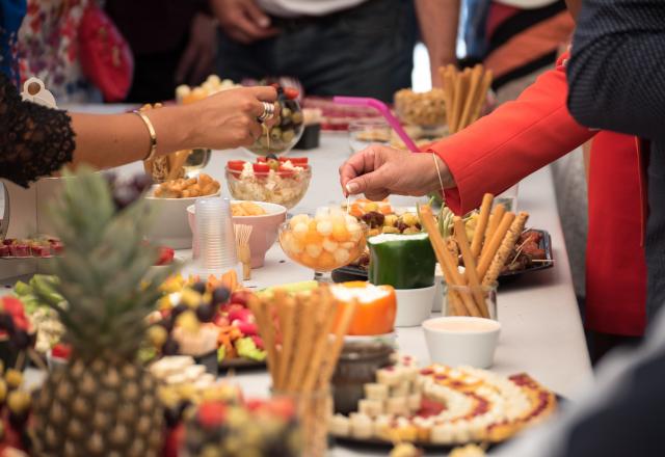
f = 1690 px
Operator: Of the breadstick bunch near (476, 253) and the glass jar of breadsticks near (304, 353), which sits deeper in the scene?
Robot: The breadstick bunch.
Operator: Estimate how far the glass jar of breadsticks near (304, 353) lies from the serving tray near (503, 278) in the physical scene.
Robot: Approx. 0.70 m.
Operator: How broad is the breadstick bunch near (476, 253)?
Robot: Approx. 0.11 m.
